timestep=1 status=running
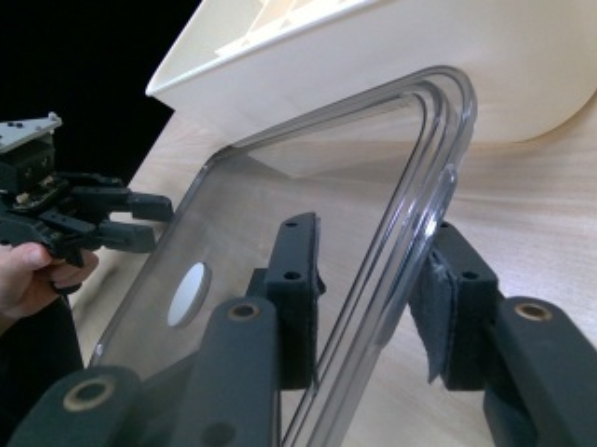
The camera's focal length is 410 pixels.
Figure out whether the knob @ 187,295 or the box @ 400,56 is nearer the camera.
The box.
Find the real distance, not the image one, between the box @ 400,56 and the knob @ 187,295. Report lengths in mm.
Approximately 205 mm.
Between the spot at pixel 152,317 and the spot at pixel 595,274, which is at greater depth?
The spot at pixel 152,317.
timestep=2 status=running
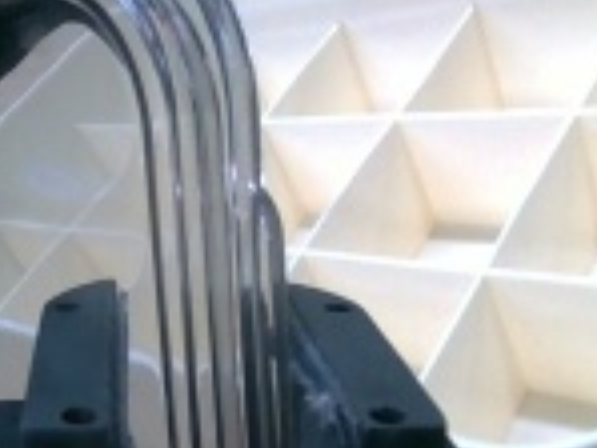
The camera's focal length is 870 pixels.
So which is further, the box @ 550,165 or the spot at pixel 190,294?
The box @ 550,165.
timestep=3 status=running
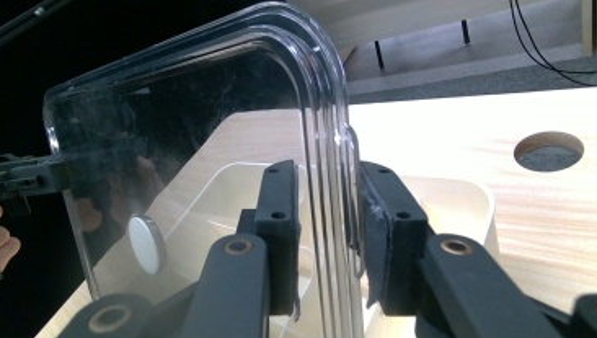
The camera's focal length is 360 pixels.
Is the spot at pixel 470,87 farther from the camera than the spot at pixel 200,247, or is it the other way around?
The spot at pixel 470,87.
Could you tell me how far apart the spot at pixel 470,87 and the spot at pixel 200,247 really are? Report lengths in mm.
Approximately 1483 mm.
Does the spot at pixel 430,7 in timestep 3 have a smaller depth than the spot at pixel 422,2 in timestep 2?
No.
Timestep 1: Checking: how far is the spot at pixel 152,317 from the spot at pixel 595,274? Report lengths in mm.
Approximately 278 mm.
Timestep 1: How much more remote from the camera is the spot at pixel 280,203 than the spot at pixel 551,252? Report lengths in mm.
Approximately 131 mm.
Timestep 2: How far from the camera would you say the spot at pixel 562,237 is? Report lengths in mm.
Approximately 265 mm.
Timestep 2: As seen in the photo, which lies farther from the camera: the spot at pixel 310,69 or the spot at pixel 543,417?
The spot at pixel 310,69.
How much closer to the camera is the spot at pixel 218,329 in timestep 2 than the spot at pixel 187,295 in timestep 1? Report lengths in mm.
175 mm.
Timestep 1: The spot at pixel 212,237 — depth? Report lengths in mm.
Approximately 294 mm.
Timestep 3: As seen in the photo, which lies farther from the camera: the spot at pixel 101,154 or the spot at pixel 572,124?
The spot at pixel 572,124.
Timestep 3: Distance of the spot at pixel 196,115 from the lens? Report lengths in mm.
Approximately 187 mm.
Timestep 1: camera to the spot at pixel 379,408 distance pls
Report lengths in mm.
Approximately 133 mm.
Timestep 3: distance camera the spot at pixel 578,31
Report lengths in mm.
Approximately 1327 mm.
